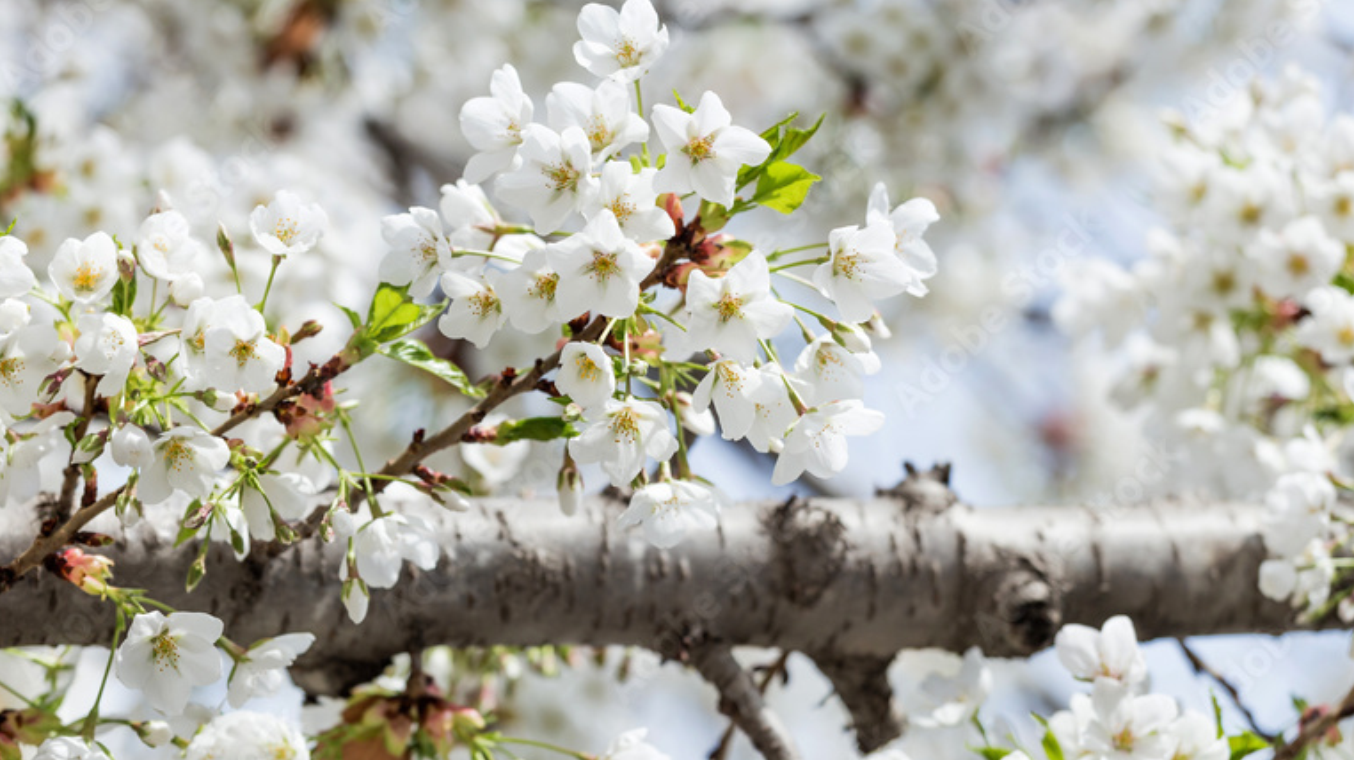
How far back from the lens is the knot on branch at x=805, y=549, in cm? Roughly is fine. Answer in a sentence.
The knot on branch at x=805, y=549 sits 63 centimetres from the camera.
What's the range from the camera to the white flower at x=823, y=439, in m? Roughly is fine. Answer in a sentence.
The estimated depth of the white flower at x=823, y=439 from the camera is 0.47 metres.
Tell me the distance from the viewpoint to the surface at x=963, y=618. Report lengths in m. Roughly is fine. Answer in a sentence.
The camera sees the surface at x=963, y=618 at a depth of 0.65 metres.
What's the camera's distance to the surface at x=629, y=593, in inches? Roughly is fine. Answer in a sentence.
The surface at x=629, y=593 has a depth from the camera of 24 inches.
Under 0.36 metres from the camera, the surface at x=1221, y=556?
no
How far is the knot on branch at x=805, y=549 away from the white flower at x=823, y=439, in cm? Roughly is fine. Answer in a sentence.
The estimated distance from the white flower at x=823, y=439 to the knot on branch at x=805, y=549 is 16 centimetres.
